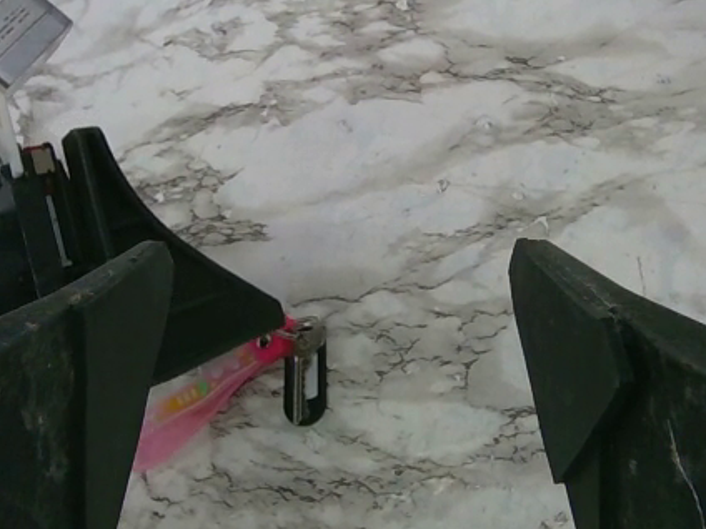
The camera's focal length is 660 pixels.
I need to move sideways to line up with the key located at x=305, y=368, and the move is 0.024 m to the left.
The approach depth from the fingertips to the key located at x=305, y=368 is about 0.050 m.
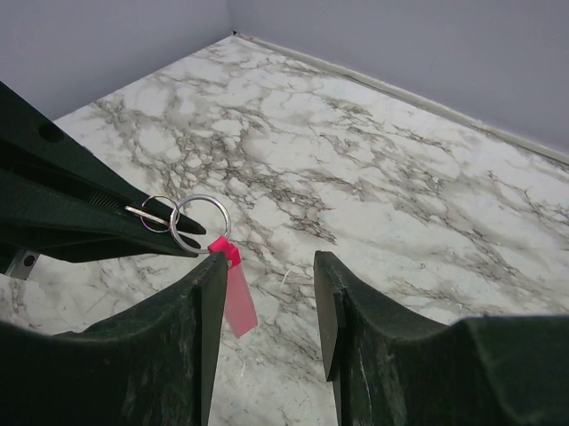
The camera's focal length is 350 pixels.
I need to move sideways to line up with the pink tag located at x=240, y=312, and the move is 0.021 m to the left.
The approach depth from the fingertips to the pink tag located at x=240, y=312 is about 0.009 m.
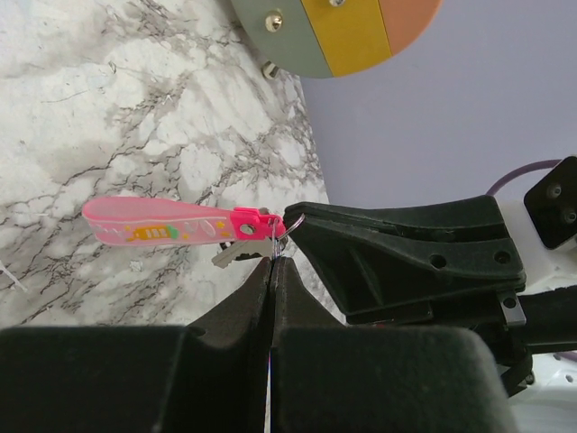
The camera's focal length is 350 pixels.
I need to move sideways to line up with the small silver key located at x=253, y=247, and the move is 0.011 m to the left.
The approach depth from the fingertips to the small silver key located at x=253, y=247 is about 0.019 m.
